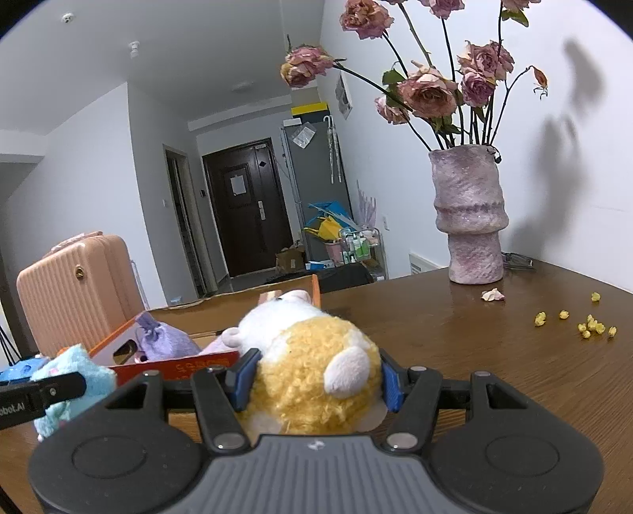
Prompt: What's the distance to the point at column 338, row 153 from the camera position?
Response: 280.4 centimeters

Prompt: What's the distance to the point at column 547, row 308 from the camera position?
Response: 32.4 centimeters

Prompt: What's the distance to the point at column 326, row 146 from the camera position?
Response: 279.4 centimeters

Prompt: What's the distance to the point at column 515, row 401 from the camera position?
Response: 6.7 centimeters

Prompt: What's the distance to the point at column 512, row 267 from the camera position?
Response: 49.4 centimeters

